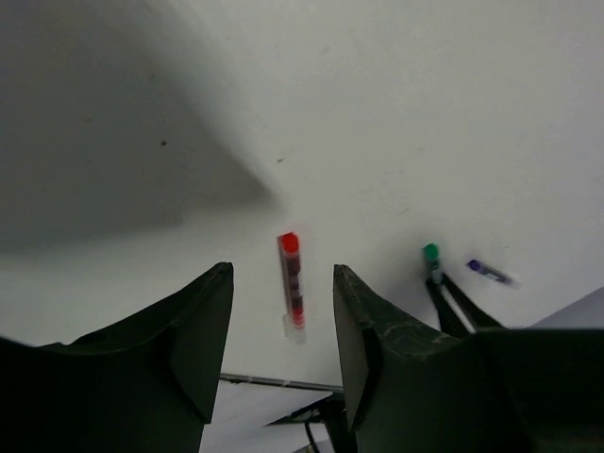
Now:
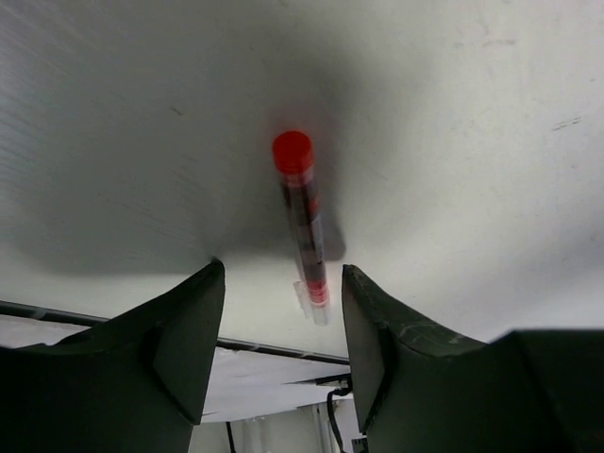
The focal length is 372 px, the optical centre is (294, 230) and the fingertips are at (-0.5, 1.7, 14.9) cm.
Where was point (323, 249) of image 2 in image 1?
[303, 288]
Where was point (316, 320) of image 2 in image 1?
[297, 341]
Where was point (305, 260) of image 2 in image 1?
[292, 295]
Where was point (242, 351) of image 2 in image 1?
[239, 383]
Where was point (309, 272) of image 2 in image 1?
[294, 303]
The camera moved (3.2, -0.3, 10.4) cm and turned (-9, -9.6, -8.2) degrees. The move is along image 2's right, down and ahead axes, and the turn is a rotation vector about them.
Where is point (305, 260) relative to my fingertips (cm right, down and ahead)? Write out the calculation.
Match in image 1: (292, 295)
Lens distortion: small
Without the rotation = (292, 295) rotated by (9, 9.6, 8.2) degrees = (349, 240)
Parallax in x = 349 - 305 = 44 px
Pixels from centre = 349 - 294 = 55 px
Depth = (focal length · move right - pixels from centre · move ahead) / parallax = (372 · 3.2 - 55 · 10.4) / 44 = (1190.4 - 572) / 44 = 618.4 / 44 = 14.1 cm
Right of the camera = (x - centre x) · depth / focal length = (305 - 294) · 14.1 / 372 = 0.4 cm
Down from the camera = (y - centre y) · depth / focal length = (260 - 230) · 14.1 / 372 = 1.1 cm
Offset = (right, down, depth) - fingertips = (0.4, 1.1, 14.1) - (-0.5, 1.7, 14.9) = (0.9, -0.6, -0.8) cm
Between the fingers? maybe
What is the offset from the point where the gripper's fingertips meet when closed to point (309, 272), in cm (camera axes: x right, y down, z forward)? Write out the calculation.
Match in image 1: (294, 303)
Lens distortion: small
Without the rotation = (294, 303) rotated by (9, 9.6, 8.2) degrees = (350, 248)
Parallax in x = 350 - 309 = 41 px
Pixels from centre = 350 - 294 = 56 px
Depth = (focal length · move right - pixels from centre · move ahead) / parallax = (372 · 3.2 - 56 · 10.4) / 41 = (1190.4 - 582.4) / 41 = 608 / 41 = 14.8 cm
Right of the camera = (x - centre x) · depth / focal length = (309 - 294) · 14.8 / 372 = 0.6 cm
Down from the camera = (y - centre y) · depth / focal length = (272 - 230) · 14.8 / 372 = 1.7 cm
Offset = (right, down, depth) - fingertips = (0.6, 1.7, 14.8) - (-0.5, 1.7, 14.9) = (1.1, 0.0, -0.1) cm
Between the fingers? yes
